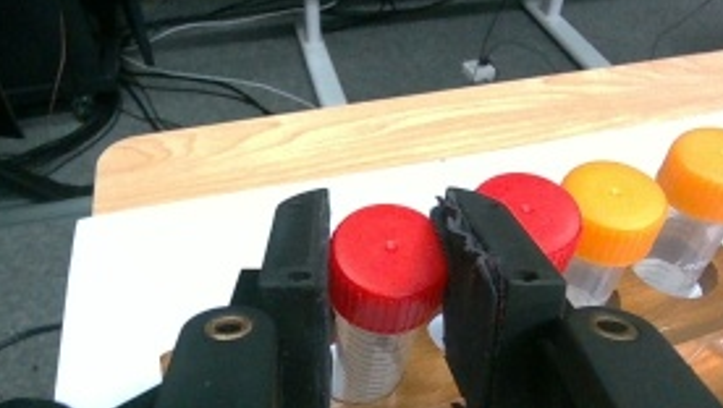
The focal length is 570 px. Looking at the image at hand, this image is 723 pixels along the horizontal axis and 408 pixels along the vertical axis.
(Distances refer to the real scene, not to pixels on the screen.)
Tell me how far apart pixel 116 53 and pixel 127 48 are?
0.272m

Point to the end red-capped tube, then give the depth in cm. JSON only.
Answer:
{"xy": [386, 262], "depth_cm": 8.3}

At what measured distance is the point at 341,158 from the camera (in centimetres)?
35.7

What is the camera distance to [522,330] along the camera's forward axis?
0.242ft

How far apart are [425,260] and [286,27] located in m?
1.811

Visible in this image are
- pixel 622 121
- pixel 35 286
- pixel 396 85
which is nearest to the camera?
pixel 622 121

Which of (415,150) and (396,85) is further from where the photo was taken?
(396,85)

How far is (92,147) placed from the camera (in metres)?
1.325

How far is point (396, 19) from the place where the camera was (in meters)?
1.807

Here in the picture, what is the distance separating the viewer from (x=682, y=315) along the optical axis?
0.480 feet

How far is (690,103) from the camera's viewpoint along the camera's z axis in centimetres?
40.7

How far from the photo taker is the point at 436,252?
8.7 centimetres

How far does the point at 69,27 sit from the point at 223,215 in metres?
1.160

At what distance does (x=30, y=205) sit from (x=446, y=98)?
1.100 meters

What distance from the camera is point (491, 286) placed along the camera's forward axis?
7.3 cm

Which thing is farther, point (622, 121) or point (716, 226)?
point (622, 121)

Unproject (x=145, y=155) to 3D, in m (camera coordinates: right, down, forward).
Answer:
(-0.138, -0.031, 0.356)

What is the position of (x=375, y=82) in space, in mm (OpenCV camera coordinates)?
(36, -323, 1522)
